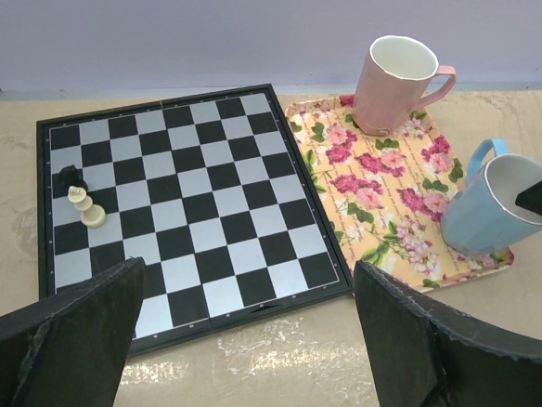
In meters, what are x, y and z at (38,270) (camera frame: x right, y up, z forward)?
(-0.240, -0.069, 0.367)

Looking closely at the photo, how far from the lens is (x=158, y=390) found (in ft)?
1.120

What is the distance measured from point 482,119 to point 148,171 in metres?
0.498

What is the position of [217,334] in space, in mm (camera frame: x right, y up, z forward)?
(-55, -135, 372)

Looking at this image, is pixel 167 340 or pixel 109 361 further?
pixel 167 340

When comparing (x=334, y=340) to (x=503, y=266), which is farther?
(x=503, y=266)

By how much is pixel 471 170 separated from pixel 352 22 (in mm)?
257

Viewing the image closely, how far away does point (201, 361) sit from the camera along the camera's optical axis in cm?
35.7

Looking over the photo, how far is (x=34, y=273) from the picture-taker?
385mm

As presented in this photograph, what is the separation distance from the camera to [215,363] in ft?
1.173

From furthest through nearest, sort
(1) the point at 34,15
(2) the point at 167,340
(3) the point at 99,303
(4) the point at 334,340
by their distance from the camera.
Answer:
1. (1) the point at 34,15
2. (4) the point at 334,340
3. (2) the point at 167,340
4. (3) the point at 99,303

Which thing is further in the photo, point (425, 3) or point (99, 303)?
point (425, 3)

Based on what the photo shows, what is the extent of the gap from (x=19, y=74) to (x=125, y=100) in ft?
0.512

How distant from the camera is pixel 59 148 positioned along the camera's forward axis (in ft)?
1.452

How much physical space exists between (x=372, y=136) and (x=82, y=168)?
1.260 ft

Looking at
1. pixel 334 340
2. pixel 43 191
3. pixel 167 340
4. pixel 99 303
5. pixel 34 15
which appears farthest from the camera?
pixel 34 15

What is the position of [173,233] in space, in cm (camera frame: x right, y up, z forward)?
(-10.8, -3.3, 39.9)

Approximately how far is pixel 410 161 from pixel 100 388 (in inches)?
18.76

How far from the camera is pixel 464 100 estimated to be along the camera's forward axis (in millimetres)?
575

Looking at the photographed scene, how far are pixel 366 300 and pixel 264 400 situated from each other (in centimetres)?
26.8

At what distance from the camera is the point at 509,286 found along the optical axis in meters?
0.426

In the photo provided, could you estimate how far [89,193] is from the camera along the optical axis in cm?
41.5

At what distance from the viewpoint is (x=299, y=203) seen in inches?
17.05
